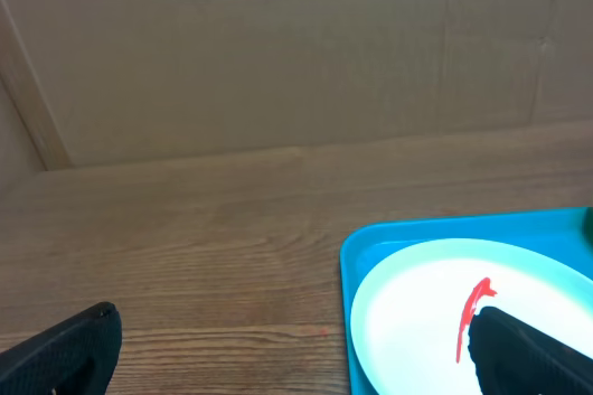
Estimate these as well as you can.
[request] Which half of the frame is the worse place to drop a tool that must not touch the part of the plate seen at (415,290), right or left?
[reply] right
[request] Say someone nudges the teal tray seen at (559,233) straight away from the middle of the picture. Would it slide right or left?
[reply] right
